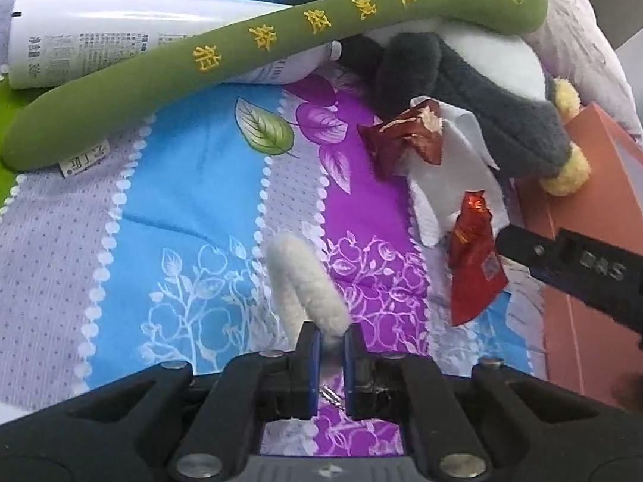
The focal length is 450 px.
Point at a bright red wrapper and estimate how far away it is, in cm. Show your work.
Location: (476, 267)
Opposite edges: (475, 191), (479, 315)
Apparent size = √((479 − 475)² + (315 − 191)²) = 124 px
Actual size ≈ 8.6 cm
Depth = focal length × actual size / apparent size = 450 × 8.6 / 124 = 31.2 cm
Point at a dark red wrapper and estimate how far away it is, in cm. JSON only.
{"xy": [405, 139], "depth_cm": 31.5}
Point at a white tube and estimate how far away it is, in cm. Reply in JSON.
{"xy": [107, 35], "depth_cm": 21.1}
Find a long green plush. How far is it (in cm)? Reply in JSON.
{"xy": [274, 41], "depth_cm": 24.6}
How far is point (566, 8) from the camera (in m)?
0.85
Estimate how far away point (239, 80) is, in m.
0.29
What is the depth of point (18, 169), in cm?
19.3
